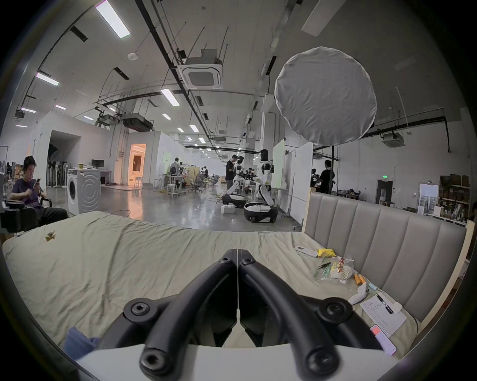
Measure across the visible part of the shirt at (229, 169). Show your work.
True size ≈ 67.1 cm
Edge pixels: (229, 160), (229, 180)
Size in pixels = 180 - 160 = 20 px
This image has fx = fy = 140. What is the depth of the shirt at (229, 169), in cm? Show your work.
Distance from the camera = focal length · true size / size in pixels = 140 · 67.1 / 20 = 469.7 cm
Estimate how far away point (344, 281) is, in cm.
38.5
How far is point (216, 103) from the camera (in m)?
6.285
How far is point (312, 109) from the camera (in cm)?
89.7
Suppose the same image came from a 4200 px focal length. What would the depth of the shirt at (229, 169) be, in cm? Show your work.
Distance from the camera = focal length · true size / size in pixels = 4200 · 67.1 / 20 = 14091.0 cm
